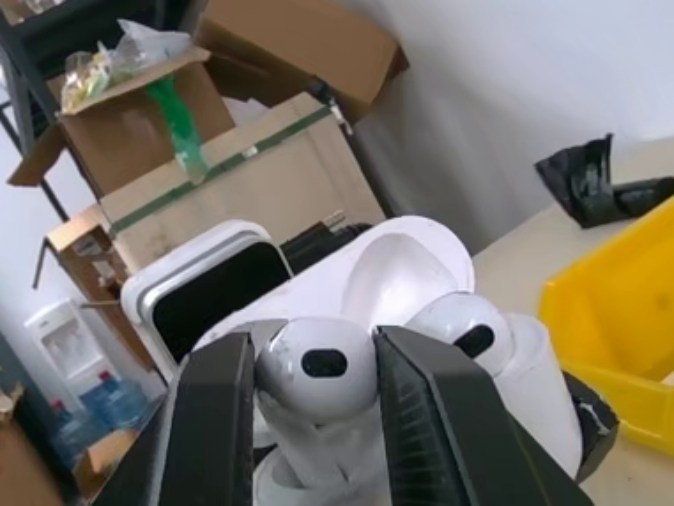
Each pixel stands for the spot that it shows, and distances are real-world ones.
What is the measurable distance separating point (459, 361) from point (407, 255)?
0.064 metres

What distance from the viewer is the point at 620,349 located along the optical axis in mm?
413

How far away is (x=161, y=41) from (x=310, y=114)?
0.270 m

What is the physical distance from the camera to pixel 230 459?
2.53 inches

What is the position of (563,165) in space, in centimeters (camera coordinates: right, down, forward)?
(22.7, -8.7, 73.0)

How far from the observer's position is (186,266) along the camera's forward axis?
0.199 m

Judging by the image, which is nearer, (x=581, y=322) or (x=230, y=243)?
(x=230, y=243)

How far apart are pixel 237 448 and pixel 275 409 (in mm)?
34

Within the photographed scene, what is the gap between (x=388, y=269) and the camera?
145 millimetres

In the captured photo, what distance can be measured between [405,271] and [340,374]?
0.050m

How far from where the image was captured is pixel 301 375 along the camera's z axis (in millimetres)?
96

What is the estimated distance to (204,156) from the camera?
3.687 feet

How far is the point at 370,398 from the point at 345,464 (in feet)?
0.048

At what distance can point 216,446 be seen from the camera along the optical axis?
66mm

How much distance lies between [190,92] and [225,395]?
3.715 feet

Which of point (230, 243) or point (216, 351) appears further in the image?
point (230, 243)

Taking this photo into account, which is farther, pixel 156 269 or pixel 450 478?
pixel 156 269

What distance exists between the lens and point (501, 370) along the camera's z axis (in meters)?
0.115

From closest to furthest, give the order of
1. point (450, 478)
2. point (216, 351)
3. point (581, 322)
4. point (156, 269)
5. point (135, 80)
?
point (450, 478) < point (216, 351) < point (156, 269) < point (581, 322) < point (135, 80)

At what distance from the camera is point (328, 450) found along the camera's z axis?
0.106 m

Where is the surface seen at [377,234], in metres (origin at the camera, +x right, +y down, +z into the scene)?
(0.008, -0.004, 0.150)

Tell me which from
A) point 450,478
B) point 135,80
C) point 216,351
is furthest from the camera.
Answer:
point 135,80

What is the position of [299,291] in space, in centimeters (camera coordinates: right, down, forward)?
(-0.8, 0.8, 15.1)
